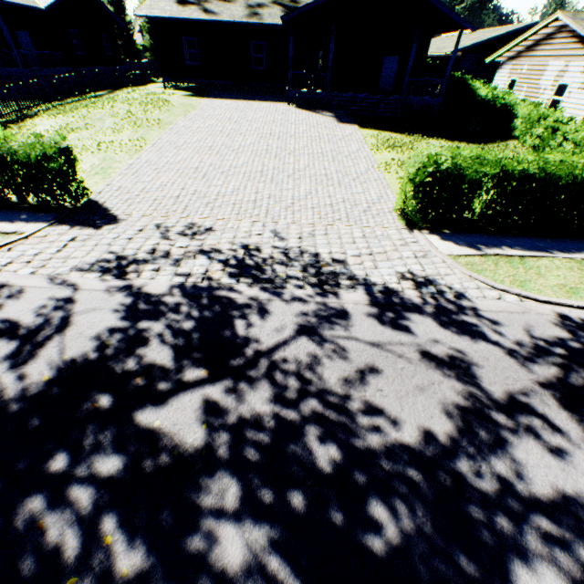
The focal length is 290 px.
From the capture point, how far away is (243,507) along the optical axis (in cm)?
312

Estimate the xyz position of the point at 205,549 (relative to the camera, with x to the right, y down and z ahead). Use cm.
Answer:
(-84, 251, 284)

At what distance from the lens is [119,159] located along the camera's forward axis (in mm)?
11977

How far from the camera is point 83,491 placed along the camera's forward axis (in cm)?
317

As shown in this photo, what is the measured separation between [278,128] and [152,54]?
1868 inches

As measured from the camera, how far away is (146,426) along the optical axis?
3746mm

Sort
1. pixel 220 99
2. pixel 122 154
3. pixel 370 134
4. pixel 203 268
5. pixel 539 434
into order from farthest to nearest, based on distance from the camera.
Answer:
1. pixel 220 99
2. pixel 370 134
3. pixel 122 154
4. pixel 203 268
5. pixel 539 434

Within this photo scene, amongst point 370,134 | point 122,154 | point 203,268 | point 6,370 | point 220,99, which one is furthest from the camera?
point 220,99

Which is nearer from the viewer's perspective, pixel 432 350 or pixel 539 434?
pixel 539 434

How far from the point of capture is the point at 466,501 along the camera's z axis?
3.26 m

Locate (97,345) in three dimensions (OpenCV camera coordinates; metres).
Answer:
(-3.15, 0.86, 4.71)

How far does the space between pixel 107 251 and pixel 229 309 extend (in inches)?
144

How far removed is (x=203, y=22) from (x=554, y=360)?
2795 cm

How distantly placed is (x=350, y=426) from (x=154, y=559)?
247 cm

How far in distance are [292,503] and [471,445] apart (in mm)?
2389

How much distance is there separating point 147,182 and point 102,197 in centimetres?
159

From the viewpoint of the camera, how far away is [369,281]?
6.44 metres

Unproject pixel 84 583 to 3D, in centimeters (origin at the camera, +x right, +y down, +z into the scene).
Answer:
(-187, 262, 263)

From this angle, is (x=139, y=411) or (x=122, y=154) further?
(x=122, y=154)

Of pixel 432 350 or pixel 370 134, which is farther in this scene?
pixel 370 134

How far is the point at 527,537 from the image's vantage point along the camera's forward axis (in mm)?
3041

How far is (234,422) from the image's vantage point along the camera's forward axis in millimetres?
3836

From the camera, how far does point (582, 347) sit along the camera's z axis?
17.1 ft
